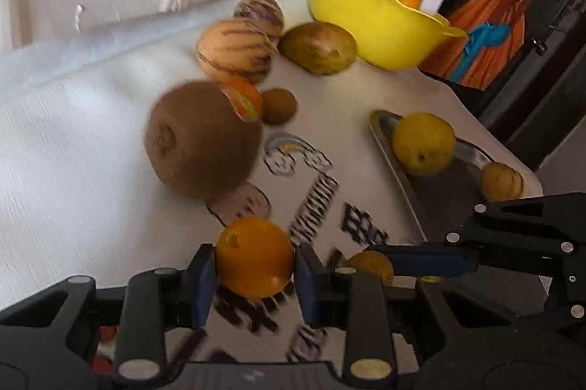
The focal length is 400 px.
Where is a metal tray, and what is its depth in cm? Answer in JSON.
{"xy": [442, 202], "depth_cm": 31.3}
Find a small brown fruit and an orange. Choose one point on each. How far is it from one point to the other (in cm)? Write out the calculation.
Small brown fruit: at (279, 104), depth: about 26.8 cm
Orange: at (255, 260), depth: about 14.5 cm
Gap in the image plane: about 7.7 cm
Depth gap = 26.8 - 14.5 = 12.3 cm
Distance = sqrt(gap in the image plane^2 + depth gap^2) = sqrt(7.7^2 + 12.3^2) = 14.5 cm
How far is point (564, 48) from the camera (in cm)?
175.2
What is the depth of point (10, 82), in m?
0.176
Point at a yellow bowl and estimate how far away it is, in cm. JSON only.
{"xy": [397, 36], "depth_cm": 41.5}
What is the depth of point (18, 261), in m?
0.129
